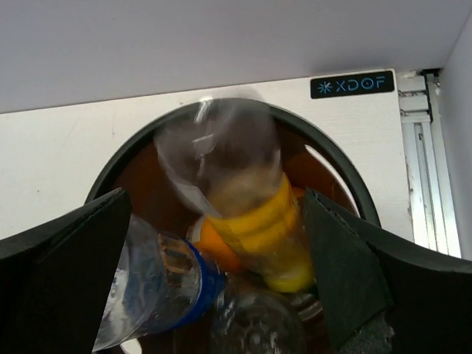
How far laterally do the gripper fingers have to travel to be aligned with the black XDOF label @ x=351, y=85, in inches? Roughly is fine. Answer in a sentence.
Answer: I need to move sideways to line up with the black XDOF label @ x=351, y=85, and the move is 7 in to the right.
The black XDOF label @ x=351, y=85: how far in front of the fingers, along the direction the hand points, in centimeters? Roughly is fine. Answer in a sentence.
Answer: The approach-axis offset between the TCP and the black XDOF label @ x=351, y=85 is 29 cm.
